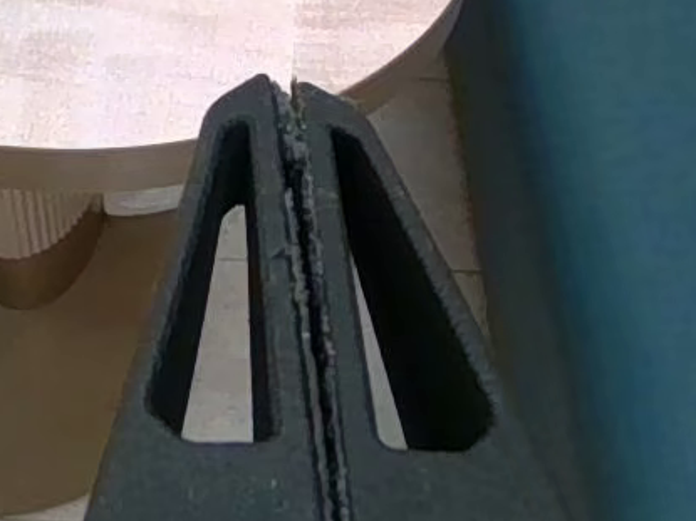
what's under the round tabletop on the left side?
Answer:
a ribbed table base
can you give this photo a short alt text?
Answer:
a closed dark gripper points toward a round pale table, with a blue-green surface on the right.
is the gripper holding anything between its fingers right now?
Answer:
no, the two fingers are closed together with nothing visible between them.
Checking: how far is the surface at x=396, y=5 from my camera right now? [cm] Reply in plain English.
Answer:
The camera's distance to the surface at x=396, y=5 comes out to 34.7 centimetres.
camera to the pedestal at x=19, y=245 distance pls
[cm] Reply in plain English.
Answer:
The camera sees the pedestal at x=19, y=245 at a depth of 103.2 centimetres.
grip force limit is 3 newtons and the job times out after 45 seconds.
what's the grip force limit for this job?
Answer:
the grip force limit is 3 newtons.
